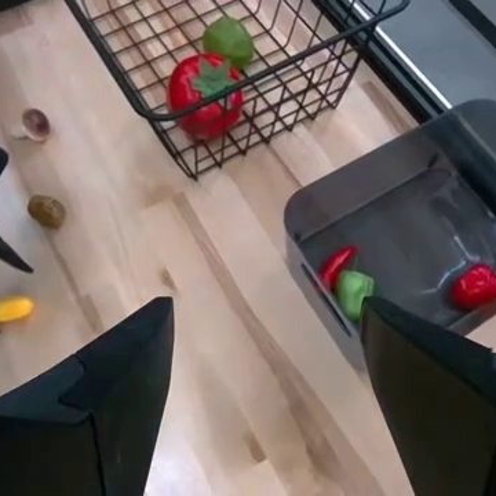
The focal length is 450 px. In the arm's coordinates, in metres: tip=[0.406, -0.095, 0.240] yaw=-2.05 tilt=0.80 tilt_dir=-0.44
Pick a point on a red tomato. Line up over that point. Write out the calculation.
Red tomato: pixel (203, 75)
Where the gripper would land: (266, 412)
Error right in the image: about -0.046 m
Error up in the image: about 0.252 m
Image right, in the arm's axes = (cos(yaw), sin(yaw)) = (cos(-2.05), sin(-2.05)) = (-0.461, -0.887)
Image up, in the arm's axes = (-sin(yaw), cos(yaw)) = (0.887, -0.461)
Move = error right * image right + error up * image up = -0.046 * (-0.461, -0.887) + 0.252 * (0.887, -0.461) = (0.245, -0.075) m
New position = tip + move = (0.406, -0.095) + (0.245, -0.075) = (0.651, -0.170) m
Length of the move = sqrt(0.245^2 + (-0.075)^2) = 0.256 m
Lined up before moving (within 0.02 m)? 0.256 >= 0.02, so no
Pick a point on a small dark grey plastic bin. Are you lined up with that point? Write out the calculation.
Small dark grey plastic bin: pixel (441, 205)
Where the gripper would land: (266, 412)
Error right in the image: about 0.156 m
Error up in the image: about 0.168 m
Image right, in the arm's axes = (cos(yaw), sin(yaw)) = (cos(-2.05), sin(-2.05)) = (-0.461, -0.887)
Image up, in the arm's axes = (-sin(yaw), cos(yaw)) = (0.887, -0.461)
Move = error right * image right + error up * image up = 0.156 * (-0.461, -0.887) + 0.168 * (0.887, -0.461) = (0.077, -0.216) m
New position = tip + move = (0.406, -0.095) + (0.077, -0.216) = (0.483, -0.311) m
Length of the move = sqrt(0.077^2 + (-0.216)^2) = 0.229 m
Lined up (within 0.02 m)? 0.229 >= 0.02, so no
